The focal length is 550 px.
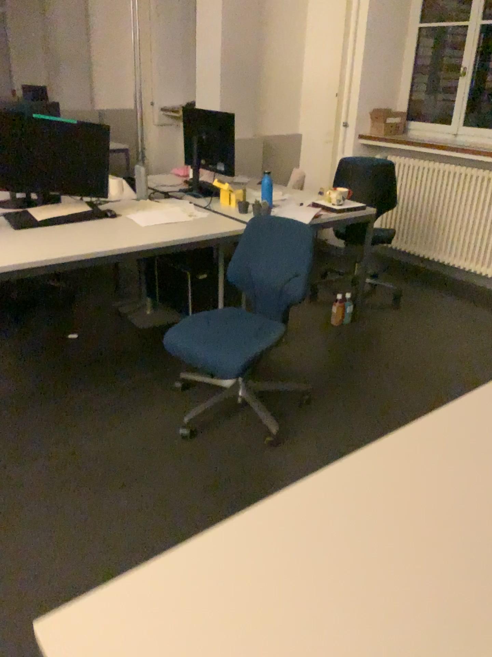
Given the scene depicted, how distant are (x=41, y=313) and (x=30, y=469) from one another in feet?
5.10

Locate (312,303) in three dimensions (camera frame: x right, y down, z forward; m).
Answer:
(0.47, -0.13, 3.83)

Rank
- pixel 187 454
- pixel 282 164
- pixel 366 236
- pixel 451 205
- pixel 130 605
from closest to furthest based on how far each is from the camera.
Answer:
pixel 130 605
pixel 187 454
pixel 366 236
pixel 451 205
pixel 282 164

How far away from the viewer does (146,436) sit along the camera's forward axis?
2.36 metres

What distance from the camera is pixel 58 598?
1.60 meters

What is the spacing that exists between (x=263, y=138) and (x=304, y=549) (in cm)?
442

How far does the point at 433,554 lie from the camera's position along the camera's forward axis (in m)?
0.90

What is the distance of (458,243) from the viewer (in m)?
4.18

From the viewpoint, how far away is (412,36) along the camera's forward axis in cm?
431

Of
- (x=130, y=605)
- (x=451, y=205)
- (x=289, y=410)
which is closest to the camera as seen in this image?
(x=130, y=605)

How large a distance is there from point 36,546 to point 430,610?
1.41 meters

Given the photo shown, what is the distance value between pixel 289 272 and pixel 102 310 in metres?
1.63

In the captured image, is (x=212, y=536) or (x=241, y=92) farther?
(x=241, y=92)

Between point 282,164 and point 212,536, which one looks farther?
point 282,164

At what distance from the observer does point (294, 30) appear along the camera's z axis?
4508 mm

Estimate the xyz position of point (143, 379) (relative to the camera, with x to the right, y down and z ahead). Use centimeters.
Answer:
(-52, 30, 280)

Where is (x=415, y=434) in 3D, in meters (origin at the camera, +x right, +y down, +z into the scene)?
(0.37, 0.25, 1.21)

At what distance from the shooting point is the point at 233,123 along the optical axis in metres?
4.41

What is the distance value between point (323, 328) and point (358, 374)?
1.92 feet

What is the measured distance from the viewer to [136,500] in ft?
6.57

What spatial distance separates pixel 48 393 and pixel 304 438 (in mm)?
1256

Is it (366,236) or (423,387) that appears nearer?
(423,387)

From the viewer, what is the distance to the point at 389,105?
14.7ft
